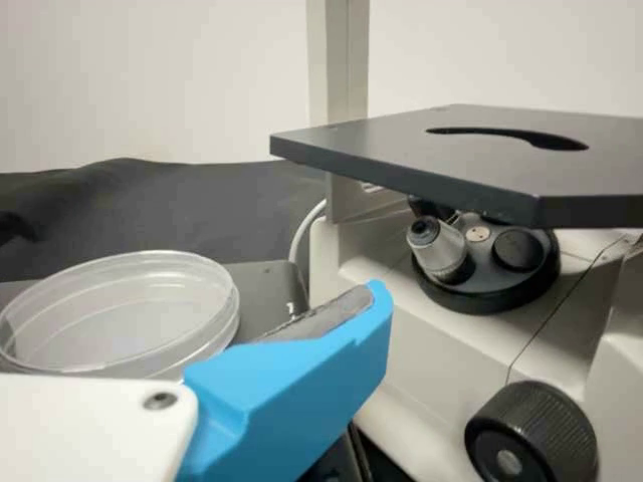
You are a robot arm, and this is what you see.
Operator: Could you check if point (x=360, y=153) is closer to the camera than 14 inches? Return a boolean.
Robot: true
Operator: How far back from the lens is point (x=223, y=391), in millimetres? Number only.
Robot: 72
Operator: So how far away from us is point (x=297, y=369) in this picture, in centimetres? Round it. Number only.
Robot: 8
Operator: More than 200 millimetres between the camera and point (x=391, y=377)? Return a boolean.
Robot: true
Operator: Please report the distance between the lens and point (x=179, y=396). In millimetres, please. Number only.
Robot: 67
